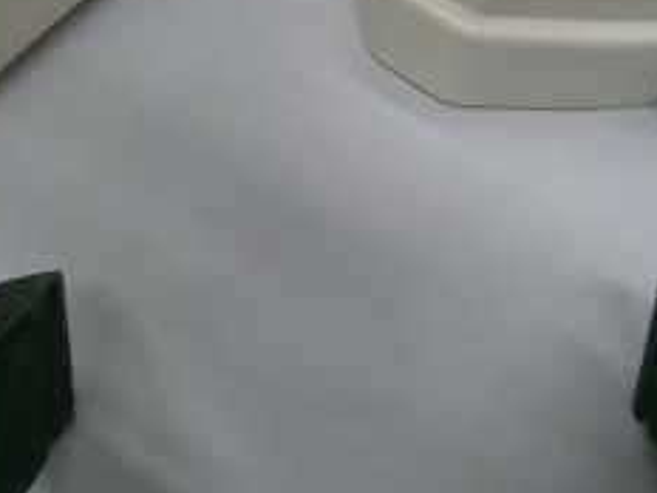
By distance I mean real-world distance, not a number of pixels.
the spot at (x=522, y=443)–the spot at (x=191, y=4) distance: 111 millimeters
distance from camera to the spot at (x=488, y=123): 125 millimeters
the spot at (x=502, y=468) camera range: 96 millimeters
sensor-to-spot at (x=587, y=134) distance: 125 millimeters
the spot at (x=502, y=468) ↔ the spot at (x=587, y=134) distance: 68 millimeters
